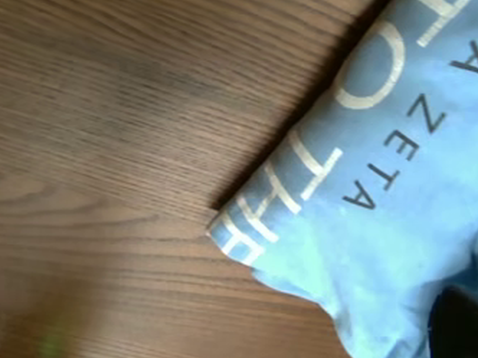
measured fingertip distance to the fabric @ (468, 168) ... 6 inches.
